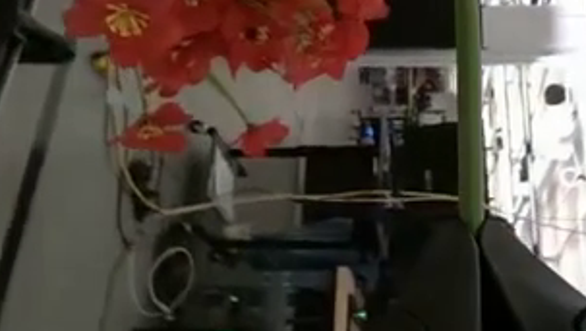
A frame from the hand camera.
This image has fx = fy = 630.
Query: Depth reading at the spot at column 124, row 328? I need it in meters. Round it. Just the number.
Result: 2.5
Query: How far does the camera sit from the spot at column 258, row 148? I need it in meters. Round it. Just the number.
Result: 0.3
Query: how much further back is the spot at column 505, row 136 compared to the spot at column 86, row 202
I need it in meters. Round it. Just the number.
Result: 2.8
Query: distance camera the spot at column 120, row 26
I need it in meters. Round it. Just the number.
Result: 0.2
